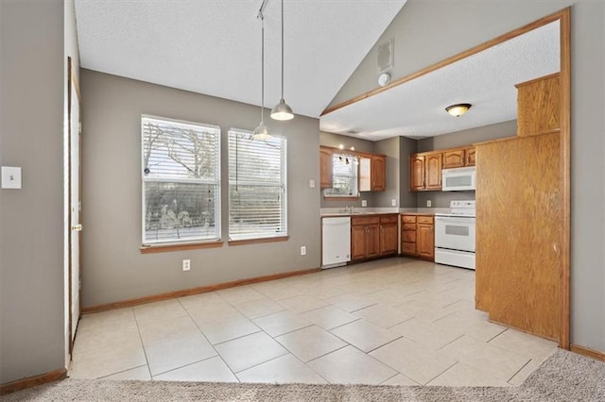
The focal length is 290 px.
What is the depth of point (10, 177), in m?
1.741
